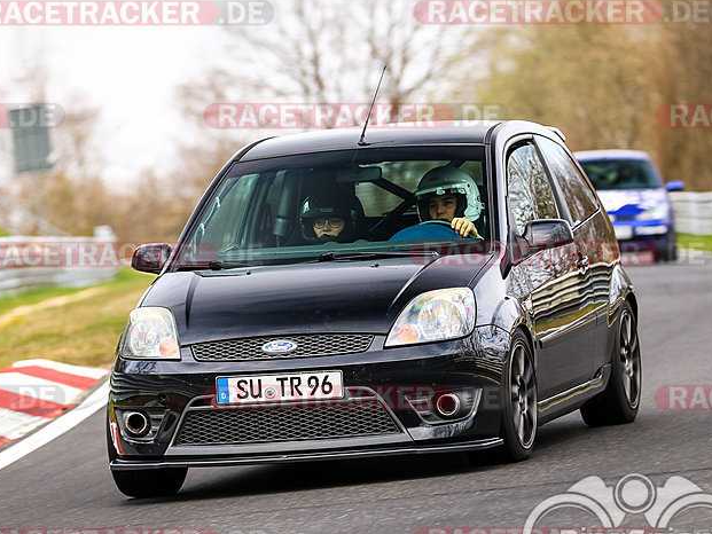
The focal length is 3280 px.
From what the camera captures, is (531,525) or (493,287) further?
(493,287)

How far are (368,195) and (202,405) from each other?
2.60 metres

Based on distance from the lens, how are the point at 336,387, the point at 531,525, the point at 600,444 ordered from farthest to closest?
the point at 600,444 > the point at 336,387 > the point at 531,525

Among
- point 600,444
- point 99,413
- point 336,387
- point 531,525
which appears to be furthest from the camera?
point 99,413

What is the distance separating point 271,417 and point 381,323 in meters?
0.61

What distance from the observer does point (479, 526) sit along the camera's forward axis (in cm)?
1157

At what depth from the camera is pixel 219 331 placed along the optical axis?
1403cm

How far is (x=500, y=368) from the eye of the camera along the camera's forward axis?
14031mm

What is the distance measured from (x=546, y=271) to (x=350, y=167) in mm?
1255

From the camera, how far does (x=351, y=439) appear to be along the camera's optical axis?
542 inches

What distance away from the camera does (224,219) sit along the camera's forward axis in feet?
54.6

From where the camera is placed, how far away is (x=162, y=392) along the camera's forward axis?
14027mm

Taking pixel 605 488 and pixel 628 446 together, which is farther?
pixel 628 446

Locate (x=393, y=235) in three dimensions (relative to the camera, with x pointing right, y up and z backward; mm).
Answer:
(182, 151, -15751)

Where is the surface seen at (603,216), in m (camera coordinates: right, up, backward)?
(1.44, 0.30, -19.08)

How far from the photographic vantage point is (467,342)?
1391 cm

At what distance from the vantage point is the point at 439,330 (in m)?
13.9

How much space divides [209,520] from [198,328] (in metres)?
1.34

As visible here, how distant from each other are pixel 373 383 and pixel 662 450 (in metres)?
2.08

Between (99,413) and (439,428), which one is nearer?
(439,428)

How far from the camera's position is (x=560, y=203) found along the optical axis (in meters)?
17.4

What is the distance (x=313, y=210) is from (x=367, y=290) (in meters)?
2.10

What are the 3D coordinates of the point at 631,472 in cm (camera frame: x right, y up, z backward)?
(115, -86, -1374)
